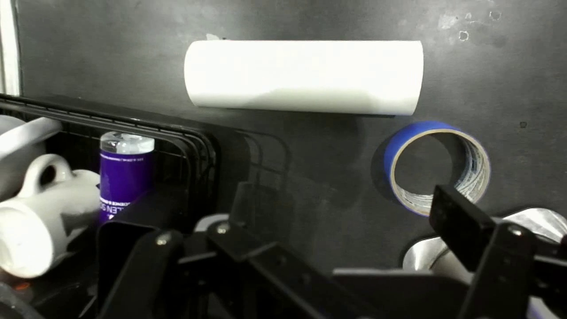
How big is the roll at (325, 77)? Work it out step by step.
Real size ≈ 20.5 cm
Opposite edges: (184, 76), (422, 78)
Apparent size = √((422 - 184)² + (78 - 76)²) = 238 px
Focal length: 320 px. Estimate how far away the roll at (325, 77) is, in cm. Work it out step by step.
Depth = focal length × real size / apparent size = 320 × 20.5 / 238 = 27.6 cm
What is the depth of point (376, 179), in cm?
36.1
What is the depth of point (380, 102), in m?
0.277
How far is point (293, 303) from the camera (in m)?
0.077
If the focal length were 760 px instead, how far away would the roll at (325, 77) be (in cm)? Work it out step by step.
Depth = focal length × real size / apparent size = 760 × 20.5 / 238 = 65.5 cm
